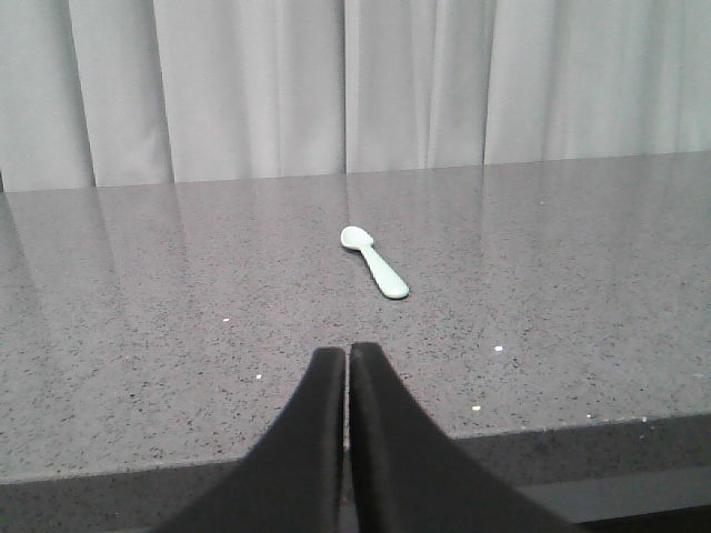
The side of the gripper that the small pale spoon located at [353, 238] is on is the right.
Looking down the gripper's axis, the fingertips are behind the small pale spoon located at [353, 238] by 430 millimetres.
